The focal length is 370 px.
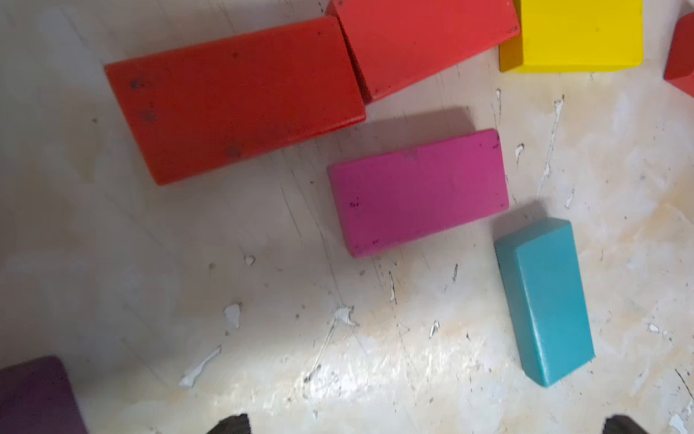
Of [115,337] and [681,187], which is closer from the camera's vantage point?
[115,337]

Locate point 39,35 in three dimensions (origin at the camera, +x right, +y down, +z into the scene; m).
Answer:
(-0.077, -0.043, 0.115)

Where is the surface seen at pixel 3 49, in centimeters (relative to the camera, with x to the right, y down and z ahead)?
(-8.4, -3.9, 11.4)

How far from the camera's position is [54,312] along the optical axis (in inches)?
4.79

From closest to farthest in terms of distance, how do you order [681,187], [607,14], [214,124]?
[214,124], [607,14], [681,187]

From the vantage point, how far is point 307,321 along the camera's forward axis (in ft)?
0.440

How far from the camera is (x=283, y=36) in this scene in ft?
0.366

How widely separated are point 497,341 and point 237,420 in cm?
10.4

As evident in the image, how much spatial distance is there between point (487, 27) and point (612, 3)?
59 millimetres

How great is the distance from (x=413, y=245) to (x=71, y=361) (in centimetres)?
10.8

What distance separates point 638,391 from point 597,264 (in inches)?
3.08

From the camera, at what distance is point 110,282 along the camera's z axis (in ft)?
0.405

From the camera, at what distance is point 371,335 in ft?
0.457

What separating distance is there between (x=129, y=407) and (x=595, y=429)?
20.2 centimetres

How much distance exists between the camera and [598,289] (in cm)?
16.1

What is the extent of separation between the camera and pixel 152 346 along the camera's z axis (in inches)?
4.99

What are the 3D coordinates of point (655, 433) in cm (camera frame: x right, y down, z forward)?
(17.5, 11.5, 17.9)

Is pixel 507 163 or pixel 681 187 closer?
pixel 507 163

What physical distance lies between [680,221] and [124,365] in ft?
0.815

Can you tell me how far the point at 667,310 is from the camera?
17.2cm

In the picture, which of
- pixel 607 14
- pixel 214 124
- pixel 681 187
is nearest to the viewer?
pixel 214 124

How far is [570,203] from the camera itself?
15.2 centimetres
